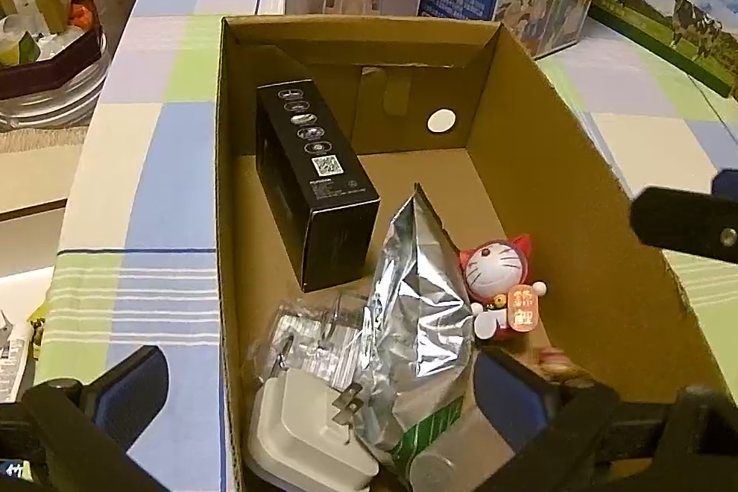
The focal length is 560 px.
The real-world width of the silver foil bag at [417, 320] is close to 6.2cm.
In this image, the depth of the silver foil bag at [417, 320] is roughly 30.1cm.
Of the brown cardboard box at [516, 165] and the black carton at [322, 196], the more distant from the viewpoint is the brown cardboard box.
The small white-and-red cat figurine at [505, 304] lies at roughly 33.5cm from the camera.
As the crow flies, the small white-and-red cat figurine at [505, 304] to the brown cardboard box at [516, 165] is 11.3cm.
